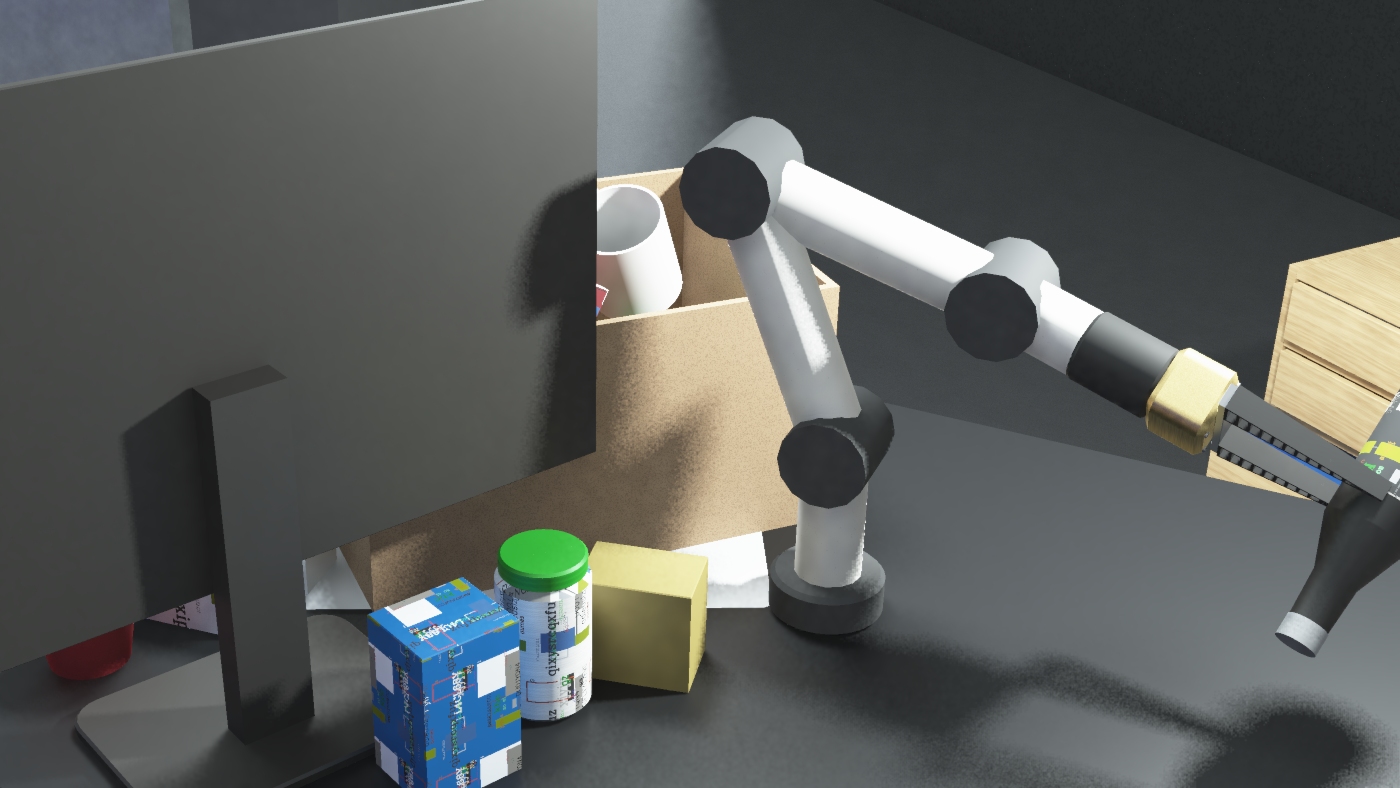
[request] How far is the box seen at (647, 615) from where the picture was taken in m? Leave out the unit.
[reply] 1.4
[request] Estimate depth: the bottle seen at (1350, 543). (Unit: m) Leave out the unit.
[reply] 1.3
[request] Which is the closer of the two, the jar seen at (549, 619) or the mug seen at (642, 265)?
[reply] jar
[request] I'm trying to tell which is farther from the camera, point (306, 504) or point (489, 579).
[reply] point (489, 579)
